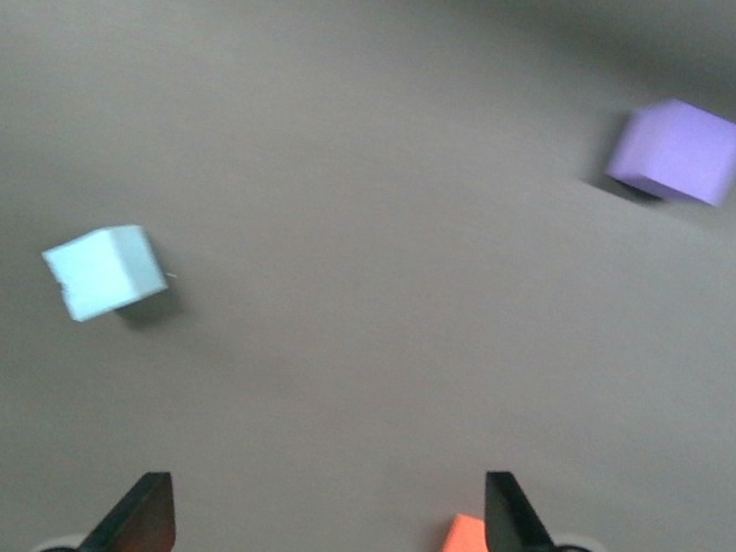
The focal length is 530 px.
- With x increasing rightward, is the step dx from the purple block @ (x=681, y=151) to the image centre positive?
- no
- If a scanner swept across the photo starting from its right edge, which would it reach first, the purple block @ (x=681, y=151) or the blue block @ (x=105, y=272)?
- the purple block
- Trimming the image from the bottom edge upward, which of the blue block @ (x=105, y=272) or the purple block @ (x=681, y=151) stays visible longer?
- the purple block
